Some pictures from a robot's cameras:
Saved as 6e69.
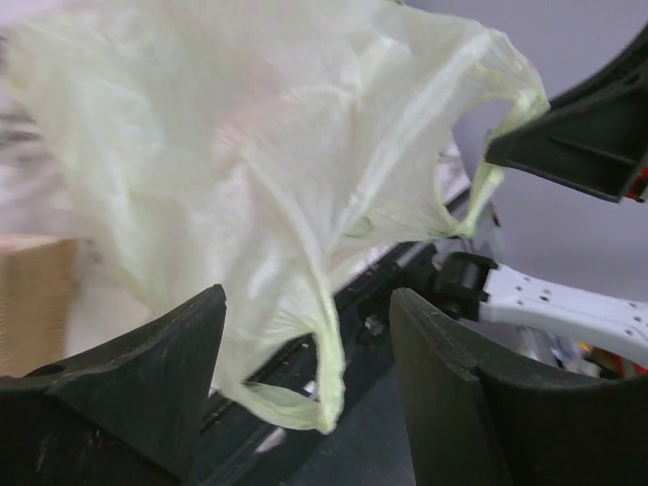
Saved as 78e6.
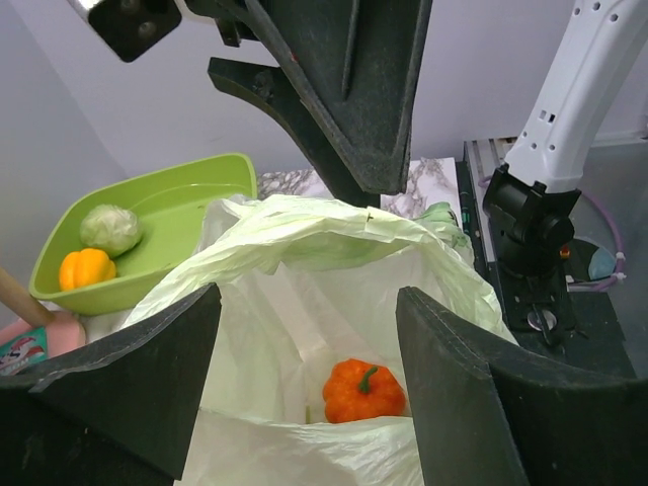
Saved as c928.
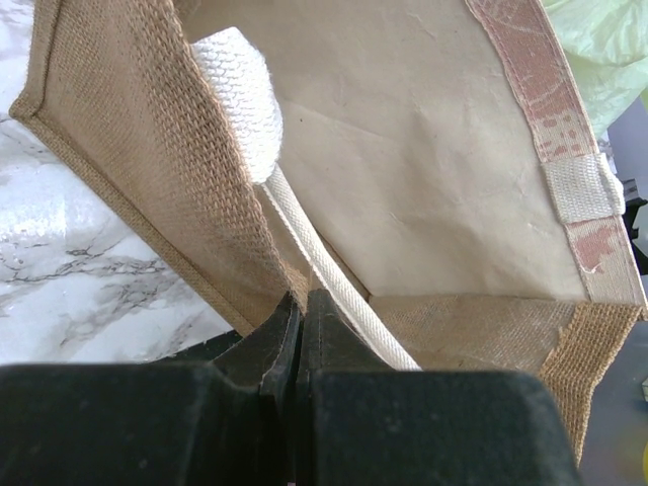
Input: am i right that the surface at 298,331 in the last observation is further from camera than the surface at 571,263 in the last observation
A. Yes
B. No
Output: B. No
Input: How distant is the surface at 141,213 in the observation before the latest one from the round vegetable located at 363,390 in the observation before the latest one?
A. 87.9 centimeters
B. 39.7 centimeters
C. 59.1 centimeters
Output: C. 59.1 centimeters
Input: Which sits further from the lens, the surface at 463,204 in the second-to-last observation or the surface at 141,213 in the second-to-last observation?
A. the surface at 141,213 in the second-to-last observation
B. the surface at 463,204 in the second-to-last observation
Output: A. the surface at 141,213 in the second-to-last observation
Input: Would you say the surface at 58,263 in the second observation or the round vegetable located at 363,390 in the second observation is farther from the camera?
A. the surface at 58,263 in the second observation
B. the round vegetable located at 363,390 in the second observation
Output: A. the surface at 58,263 in the second observation
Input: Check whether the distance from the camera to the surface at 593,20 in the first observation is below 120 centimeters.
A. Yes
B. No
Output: A. Yes
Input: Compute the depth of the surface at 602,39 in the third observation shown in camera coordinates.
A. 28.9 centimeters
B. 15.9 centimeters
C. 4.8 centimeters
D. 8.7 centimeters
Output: A. 28.9 centimeters
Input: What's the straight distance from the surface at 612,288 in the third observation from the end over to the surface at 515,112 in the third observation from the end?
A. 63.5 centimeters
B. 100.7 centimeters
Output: A. 63.5 centimeters
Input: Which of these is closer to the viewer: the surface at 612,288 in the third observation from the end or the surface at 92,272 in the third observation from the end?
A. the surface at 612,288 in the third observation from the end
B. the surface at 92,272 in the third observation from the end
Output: B. the surface at 92,272 in the third observation from the end
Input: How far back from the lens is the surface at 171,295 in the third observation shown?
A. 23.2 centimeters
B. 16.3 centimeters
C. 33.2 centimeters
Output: C. 33.2 centimeters
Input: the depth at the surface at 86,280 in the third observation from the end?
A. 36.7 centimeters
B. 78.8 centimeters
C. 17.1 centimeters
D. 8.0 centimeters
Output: A. 36.7 centimeters
